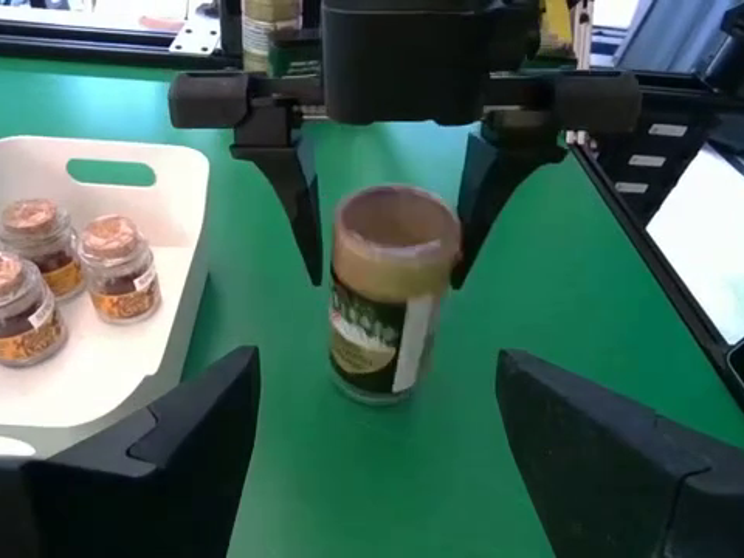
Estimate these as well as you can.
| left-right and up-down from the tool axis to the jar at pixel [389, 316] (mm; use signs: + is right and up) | [21, -37] |
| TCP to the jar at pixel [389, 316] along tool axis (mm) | 114 |
